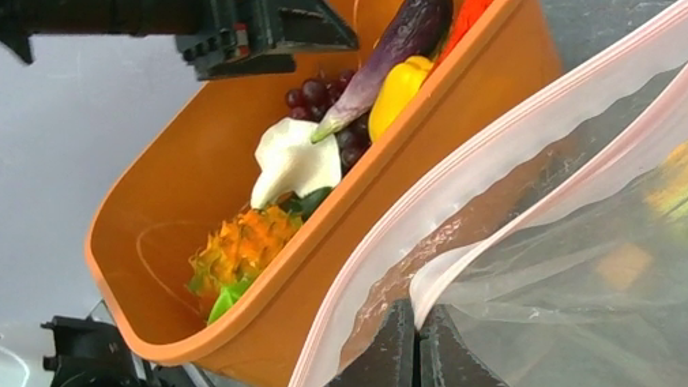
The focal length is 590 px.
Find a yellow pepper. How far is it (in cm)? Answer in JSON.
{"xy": [405, 78], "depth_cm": 46.9}
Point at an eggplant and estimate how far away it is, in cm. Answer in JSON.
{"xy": [417, 27], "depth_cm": 49.2}
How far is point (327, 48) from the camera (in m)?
0.411
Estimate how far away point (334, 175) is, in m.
0.524
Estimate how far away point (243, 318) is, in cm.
32.8
